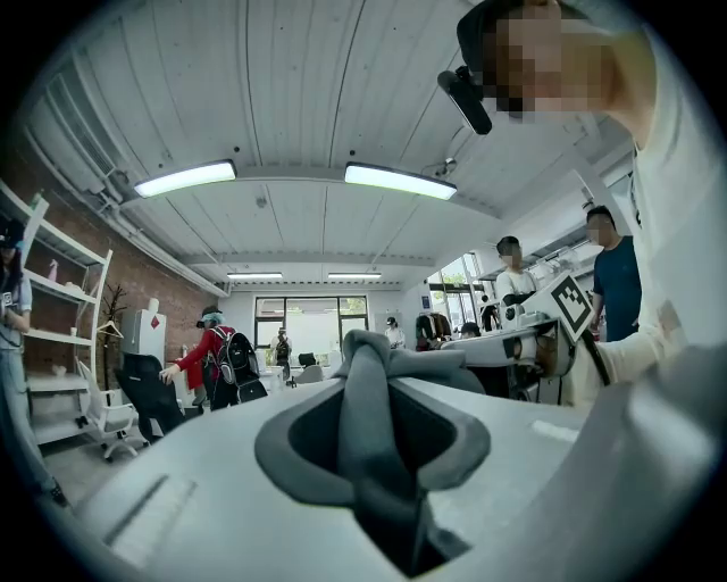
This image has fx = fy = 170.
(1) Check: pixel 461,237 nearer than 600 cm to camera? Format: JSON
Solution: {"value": true}
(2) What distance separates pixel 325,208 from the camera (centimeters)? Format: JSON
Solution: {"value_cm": 222}
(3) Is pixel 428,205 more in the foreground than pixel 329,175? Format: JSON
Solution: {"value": false}
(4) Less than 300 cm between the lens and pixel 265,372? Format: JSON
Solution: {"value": true}
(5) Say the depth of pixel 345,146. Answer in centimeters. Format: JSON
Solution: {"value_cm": 137}
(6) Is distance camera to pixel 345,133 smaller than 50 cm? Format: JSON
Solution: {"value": false}
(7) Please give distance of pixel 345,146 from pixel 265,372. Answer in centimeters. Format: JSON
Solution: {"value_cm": 271}
